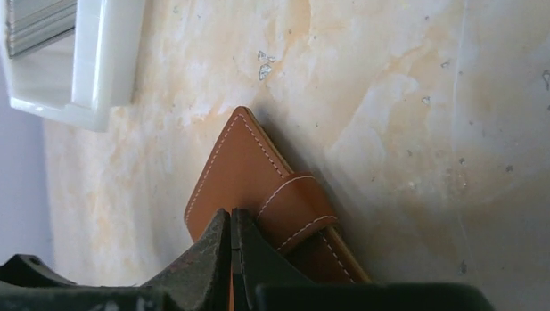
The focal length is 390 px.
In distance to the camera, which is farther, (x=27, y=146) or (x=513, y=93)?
(x=27, y=146)

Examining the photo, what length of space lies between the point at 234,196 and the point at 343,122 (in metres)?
0.054

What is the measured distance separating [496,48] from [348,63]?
0.044 metres

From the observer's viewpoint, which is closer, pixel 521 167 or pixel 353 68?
pixel 521 167

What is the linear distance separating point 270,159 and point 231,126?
0.089 ft

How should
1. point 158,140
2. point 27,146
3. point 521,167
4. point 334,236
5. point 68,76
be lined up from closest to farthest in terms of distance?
point 521,167
point 334,236
point 158,140
point 68,76
point 27,146

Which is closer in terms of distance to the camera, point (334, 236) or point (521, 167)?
point (521, 167)

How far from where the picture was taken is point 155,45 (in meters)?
0.248

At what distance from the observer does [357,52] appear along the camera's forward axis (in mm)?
124

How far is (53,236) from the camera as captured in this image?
0.651m

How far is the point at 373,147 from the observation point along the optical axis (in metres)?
0.121

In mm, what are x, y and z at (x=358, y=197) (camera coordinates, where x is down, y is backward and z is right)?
(14, -126, 27)

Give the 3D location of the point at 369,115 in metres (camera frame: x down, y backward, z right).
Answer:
(-0.012, -0.121, 0.029)

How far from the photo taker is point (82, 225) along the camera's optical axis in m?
0.452

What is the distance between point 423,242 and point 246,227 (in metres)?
0.051

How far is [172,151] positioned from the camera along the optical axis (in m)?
0.235

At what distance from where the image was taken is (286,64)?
5.89 inches

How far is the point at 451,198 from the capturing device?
0.337 ft

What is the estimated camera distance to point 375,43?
0.118 metres

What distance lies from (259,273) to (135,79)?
0.234 meters

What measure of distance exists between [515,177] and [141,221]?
0.253 metres

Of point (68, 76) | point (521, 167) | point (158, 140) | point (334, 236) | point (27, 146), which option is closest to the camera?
point (521, 167)

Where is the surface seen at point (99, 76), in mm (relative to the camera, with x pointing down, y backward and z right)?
(-51, -239, -112)
